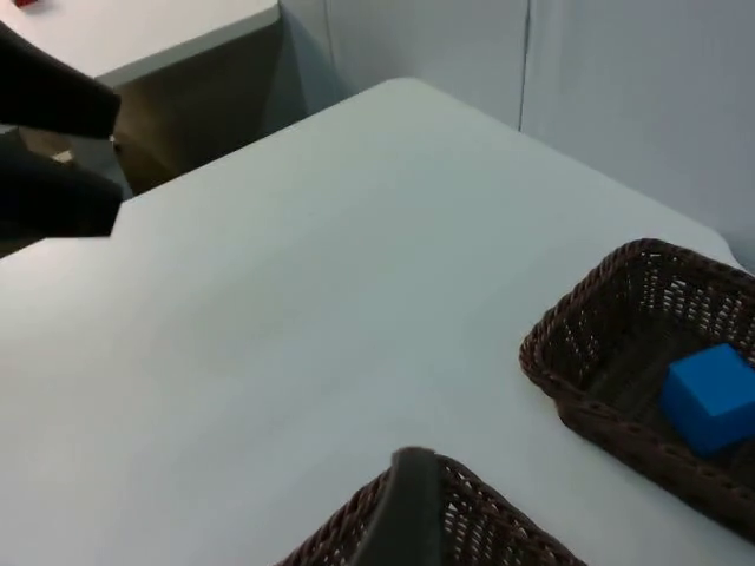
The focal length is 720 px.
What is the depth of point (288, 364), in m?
0.639
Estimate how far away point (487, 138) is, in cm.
87.0
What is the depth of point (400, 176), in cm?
83.1
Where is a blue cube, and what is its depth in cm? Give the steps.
Location: (710, 397)
Edge pixels: (691, 355), (732, 444)
Span in pixels = √((732 − 691)² + (444 − 355)²) = 98 px
Real span ≈ 6.9 cm
Distance = focal length × real span / span in pixels = 720 × 6.9 / 98 = 50.7 cm
